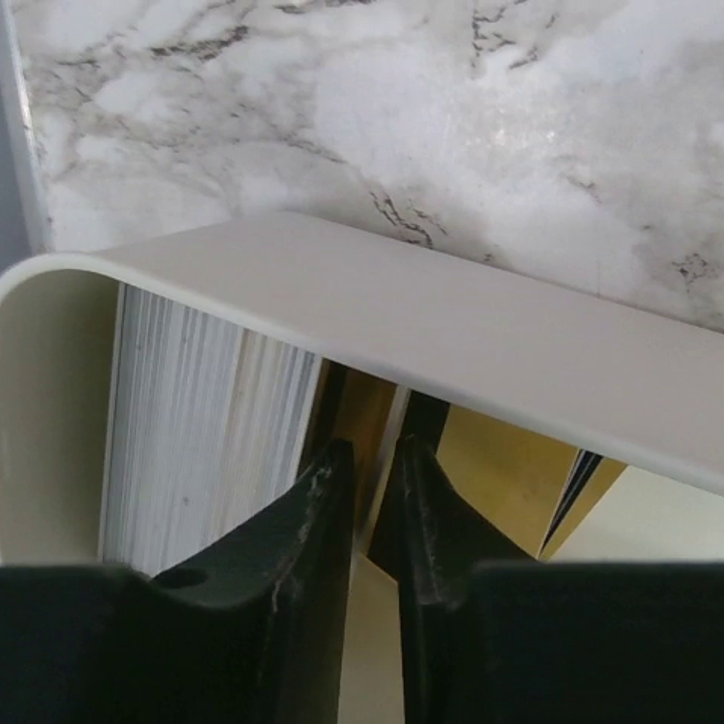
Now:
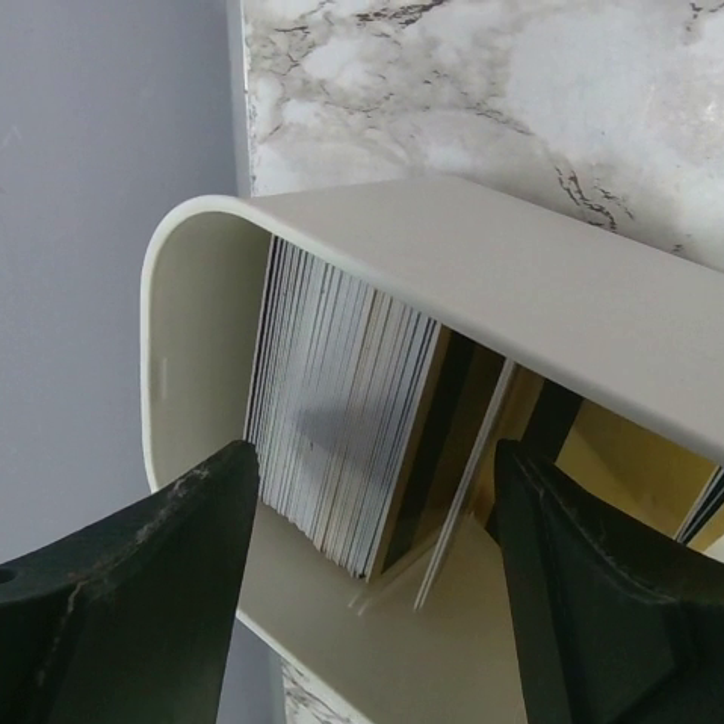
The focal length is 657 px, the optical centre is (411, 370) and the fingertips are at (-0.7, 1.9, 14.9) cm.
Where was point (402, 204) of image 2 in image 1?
[252, 245]
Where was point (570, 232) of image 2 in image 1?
[401, 254]
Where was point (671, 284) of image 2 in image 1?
[496, 293]
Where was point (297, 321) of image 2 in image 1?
[156, 372]
